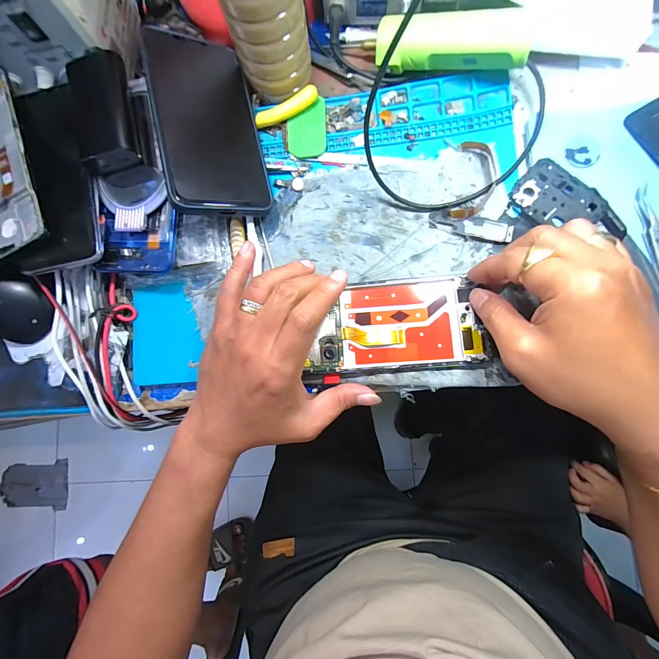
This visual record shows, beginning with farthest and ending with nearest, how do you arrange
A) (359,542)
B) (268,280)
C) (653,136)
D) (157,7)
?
(359,542) → (157,7) → (653,136) → (268,280)

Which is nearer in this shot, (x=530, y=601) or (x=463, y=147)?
(x=463, y=147)

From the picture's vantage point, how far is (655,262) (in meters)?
0.247

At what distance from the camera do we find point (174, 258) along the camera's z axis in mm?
267

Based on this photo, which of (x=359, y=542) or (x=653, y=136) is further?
(x=359, y=542)

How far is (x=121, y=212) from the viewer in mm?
262

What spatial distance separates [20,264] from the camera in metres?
0.255

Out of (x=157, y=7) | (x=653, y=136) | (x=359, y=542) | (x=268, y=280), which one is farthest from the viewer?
(x=359, y=542)

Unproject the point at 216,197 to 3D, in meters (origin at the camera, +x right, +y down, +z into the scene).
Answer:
(-0.088, -0.103, 0.249)

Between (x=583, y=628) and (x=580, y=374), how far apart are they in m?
0.318

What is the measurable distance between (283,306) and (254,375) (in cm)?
5.0

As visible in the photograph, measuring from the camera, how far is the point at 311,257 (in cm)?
28.3

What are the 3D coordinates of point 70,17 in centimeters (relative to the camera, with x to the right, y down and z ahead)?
(-20.5, -24.8, 25.3)

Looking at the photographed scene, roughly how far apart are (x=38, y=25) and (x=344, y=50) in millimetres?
249

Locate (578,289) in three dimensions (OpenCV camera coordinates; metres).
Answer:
(0.135, -0.022, 0.172)

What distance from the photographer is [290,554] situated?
41.8 centimetres

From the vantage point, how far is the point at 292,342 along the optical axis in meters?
0.204

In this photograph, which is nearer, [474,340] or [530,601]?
[474,340]

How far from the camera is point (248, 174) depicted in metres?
0.264

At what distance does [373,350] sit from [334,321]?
0.132ft

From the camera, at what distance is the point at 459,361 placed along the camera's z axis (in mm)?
252

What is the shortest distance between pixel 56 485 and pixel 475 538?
1403 mm

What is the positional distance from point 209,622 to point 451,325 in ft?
3.539
